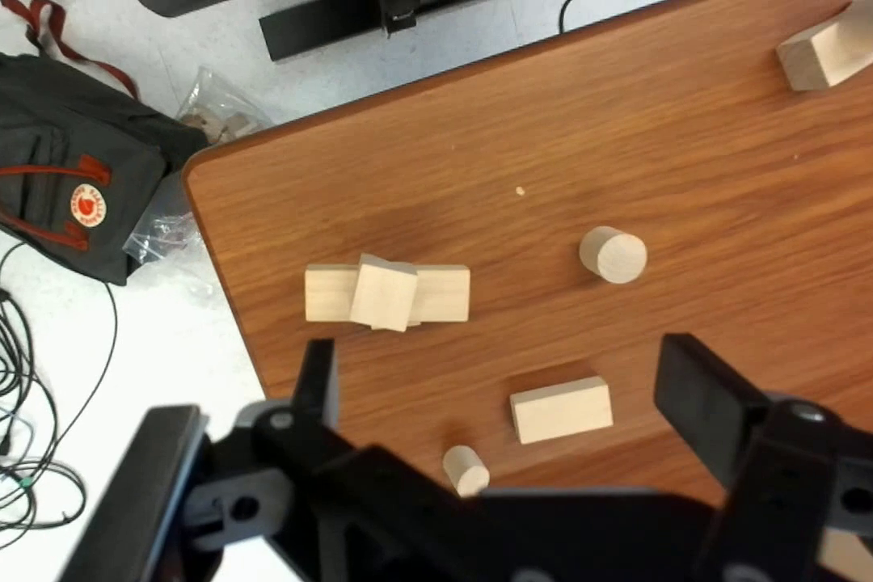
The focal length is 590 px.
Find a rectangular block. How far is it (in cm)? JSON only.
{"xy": [563, 411], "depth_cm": 38.3}
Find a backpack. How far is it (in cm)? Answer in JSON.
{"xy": [61, 153], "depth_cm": 86.8}
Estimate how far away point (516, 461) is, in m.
0.415
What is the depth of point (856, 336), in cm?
40.1
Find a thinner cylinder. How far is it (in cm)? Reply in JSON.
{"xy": [466, 471], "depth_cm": 38.7}
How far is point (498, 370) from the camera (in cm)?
39.6
